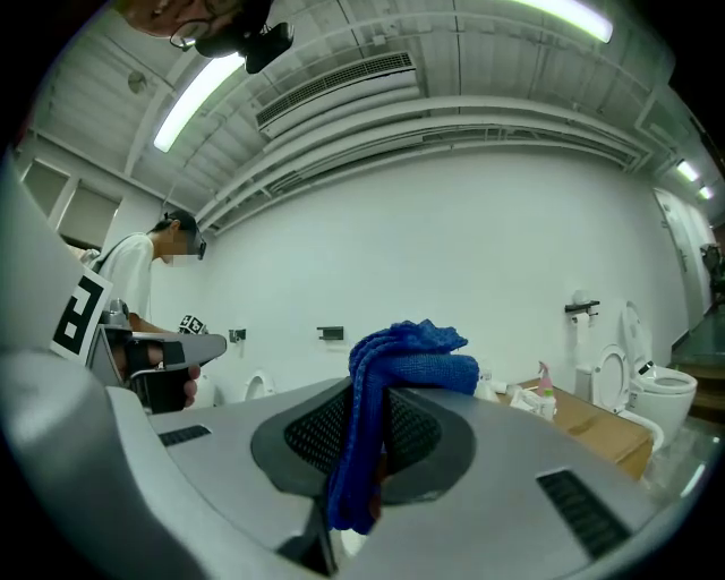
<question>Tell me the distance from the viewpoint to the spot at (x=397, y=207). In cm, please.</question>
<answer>133.5 centimeters</answer>
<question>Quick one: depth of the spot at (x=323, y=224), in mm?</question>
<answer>1553 millimeters</answer>
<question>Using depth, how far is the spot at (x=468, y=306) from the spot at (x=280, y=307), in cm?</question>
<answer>156.2 centimeters</answer>
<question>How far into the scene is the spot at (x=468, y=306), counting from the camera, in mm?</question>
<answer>1013 millimeters</answer>
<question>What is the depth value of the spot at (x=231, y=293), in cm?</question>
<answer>186.0 centimeters</answer>
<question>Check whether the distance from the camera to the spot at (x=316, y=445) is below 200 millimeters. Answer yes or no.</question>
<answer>Yes</answer>
